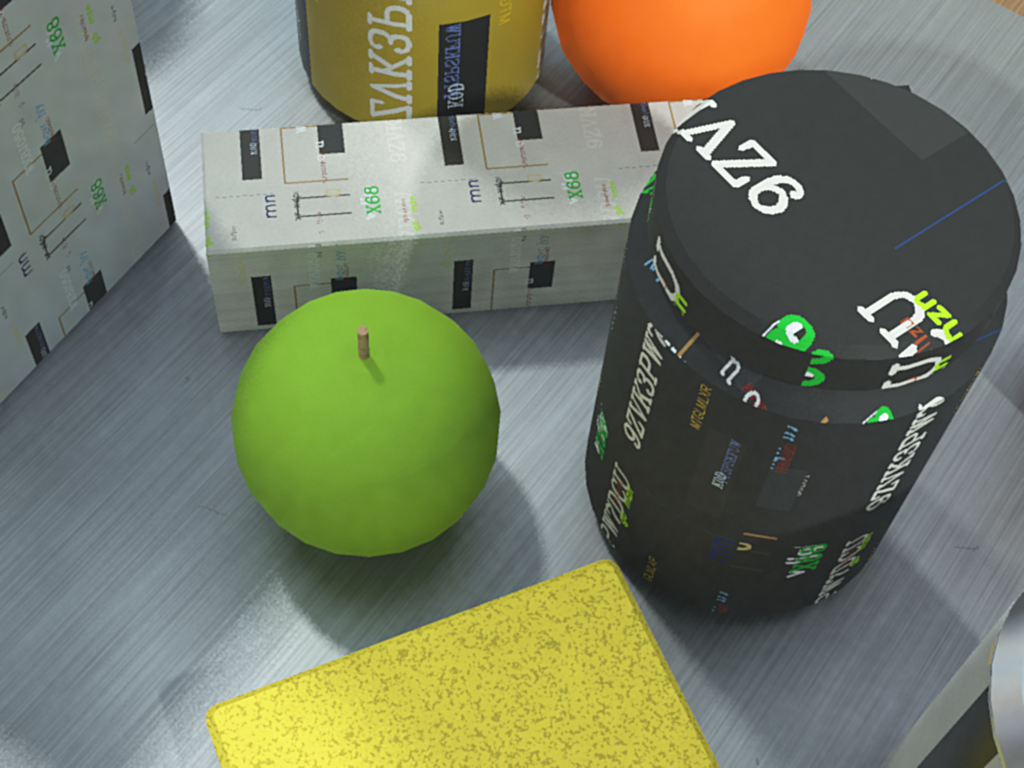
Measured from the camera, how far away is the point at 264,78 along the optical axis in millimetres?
471

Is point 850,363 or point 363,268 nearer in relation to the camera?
point 850,363

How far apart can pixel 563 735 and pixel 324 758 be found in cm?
5.3

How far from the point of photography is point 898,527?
0.40 metres

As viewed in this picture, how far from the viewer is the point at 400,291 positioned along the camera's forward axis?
1.364ft

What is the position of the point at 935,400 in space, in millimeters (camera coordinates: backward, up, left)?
(-304, -3, -84)

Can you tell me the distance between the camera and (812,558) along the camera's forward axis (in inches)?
13.92

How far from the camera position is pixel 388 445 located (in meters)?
0.34

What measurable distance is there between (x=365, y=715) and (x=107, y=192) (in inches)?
6.13

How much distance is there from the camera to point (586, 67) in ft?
1.45

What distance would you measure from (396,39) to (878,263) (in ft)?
0.58

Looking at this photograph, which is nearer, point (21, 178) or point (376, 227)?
point (21, 178)

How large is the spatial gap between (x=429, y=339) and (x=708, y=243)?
8.4cm

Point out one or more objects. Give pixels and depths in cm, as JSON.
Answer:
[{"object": "jar", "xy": [793, 334], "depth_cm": 28.6}]

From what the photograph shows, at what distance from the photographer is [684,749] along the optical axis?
13.36 inches

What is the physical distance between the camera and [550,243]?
1.335 feet

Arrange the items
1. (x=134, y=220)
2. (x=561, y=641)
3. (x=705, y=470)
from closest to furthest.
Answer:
(x=705, y=470), (x=561, y=641), (x=134, y=220)

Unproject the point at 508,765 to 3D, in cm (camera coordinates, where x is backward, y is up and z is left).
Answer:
(-33.5, -8.3, 0.1)
